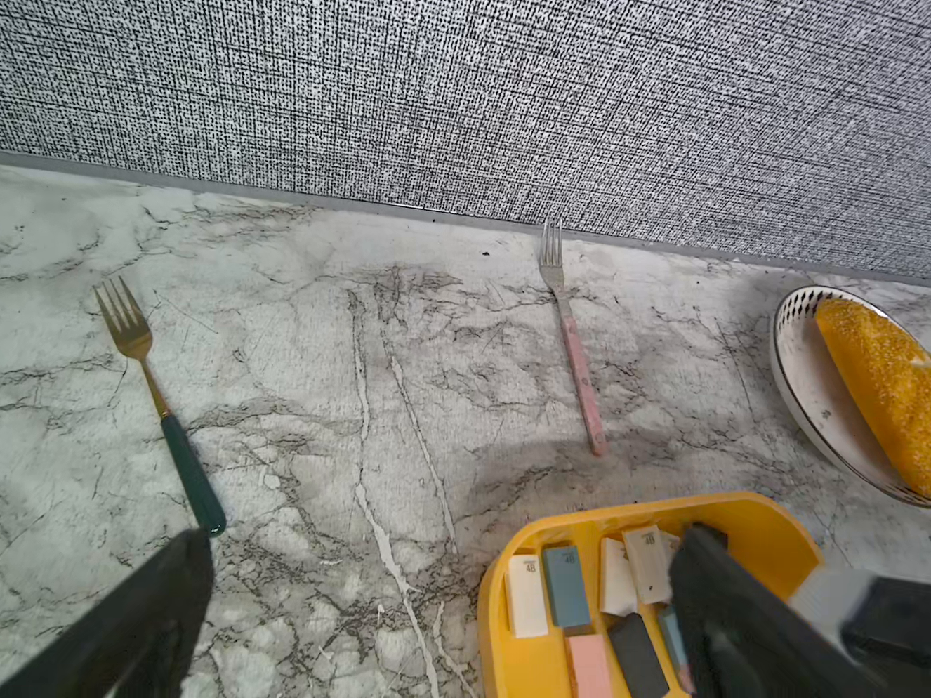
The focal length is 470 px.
Prompt: If I wanted my jaws lined up with the white eraser at (610, 544), how far would I slide sideways (cm)?
Response: right 12.6

Prompt: Does the green-handled fork at (123, 316) appear on the left or right relative to the tool tip?
Response: left

Prompt: What's the approach-axis offset to the green-handled fork at (123, 316) from the fingertips (cm)? Leave out the unit.
Response: 24.0

Prompt: State whether the pink-handled fork at (550, 251) appears left or right of the gripper.
Response: right

Prompt: How far must the end effector move forward until its tips are level with the shallow yellow plastic tub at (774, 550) (cm)? Leave out the unit.
Response: 16.0

Prompt: how much the gripper must go left-right, up-down and front-back for touching the blue eraser at (564, 573) (cm)?
Response: right 8.8, then down 21.5, then forward 13.6

Prompt: Tell me the distance from the viewpoint to the white eraser at (610, 544). Use cm. Leave out the unit.
Response: 33.2

Prompt: Along the tool's up/down axis, how far is the shallow yellow plastic tub from the gripper's pointing line (cm)?
Response: down 22.7

